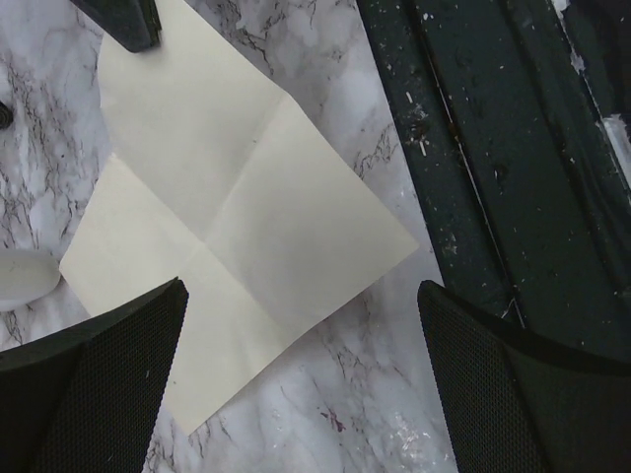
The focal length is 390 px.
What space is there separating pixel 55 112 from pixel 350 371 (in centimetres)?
28.6

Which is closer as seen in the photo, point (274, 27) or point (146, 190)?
point (146, 190)

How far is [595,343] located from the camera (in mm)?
176

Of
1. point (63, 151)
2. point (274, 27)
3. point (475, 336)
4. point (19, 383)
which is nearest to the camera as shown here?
point (19, 383)

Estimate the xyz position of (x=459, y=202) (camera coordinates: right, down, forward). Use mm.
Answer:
(74, -20, 203)

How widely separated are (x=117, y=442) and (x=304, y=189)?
0.095 m

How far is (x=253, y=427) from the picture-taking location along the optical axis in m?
0.222

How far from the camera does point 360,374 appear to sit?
0.207 meters

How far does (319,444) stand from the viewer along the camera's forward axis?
0.690 feet

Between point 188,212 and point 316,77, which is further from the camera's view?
point 316,77

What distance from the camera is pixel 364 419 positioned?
0.671ft

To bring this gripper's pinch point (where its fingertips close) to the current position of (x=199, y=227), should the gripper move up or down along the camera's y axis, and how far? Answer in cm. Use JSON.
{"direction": "up", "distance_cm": 2.6}

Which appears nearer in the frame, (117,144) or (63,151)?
(117,144)

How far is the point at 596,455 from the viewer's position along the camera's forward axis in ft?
0.201

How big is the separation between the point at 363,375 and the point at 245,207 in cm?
11.1

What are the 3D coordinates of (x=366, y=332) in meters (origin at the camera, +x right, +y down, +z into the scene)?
(0.025, 0.049, 0.208)

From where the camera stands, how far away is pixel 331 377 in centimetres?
21.1

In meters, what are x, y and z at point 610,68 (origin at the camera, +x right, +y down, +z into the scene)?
(0.137, -0.081, 0.180)

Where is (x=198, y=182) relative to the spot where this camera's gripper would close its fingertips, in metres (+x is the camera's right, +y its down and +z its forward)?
(-0.047, -0.045, 0.023)

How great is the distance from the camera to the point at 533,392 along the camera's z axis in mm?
74

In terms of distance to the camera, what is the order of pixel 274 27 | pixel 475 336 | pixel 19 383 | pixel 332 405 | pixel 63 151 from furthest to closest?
pixel 63 151 > pixel 274 27 > pixel 332 405 > pixel 475 336 > pixel 19 383

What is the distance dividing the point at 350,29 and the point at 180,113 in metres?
0.126

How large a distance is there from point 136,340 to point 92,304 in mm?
168

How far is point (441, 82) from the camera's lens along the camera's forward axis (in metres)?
0.209

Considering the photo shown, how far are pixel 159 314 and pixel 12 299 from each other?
0.606ft

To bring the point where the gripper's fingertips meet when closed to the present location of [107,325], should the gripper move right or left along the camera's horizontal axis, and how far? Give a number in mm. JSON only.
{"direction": "left", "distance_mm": 48}

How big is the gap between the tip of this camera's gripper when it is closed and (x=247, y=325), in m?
0.077
